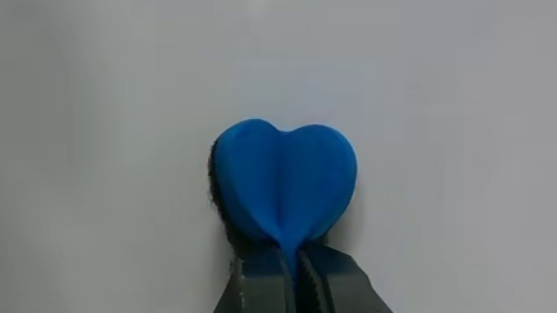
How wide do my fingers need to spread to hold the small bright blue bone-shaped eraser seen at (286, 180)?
Roughly 2.8cm.

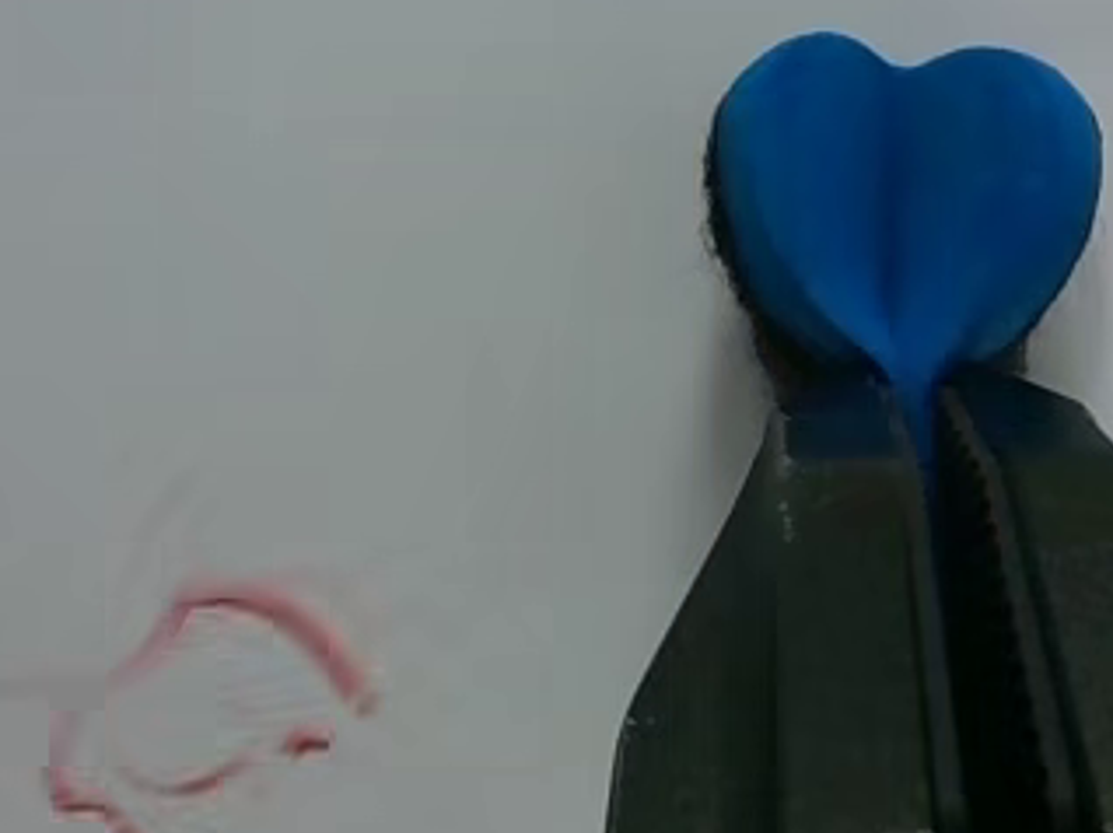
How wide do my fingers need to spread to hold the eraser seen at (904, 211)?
Roughly 2.8cm.

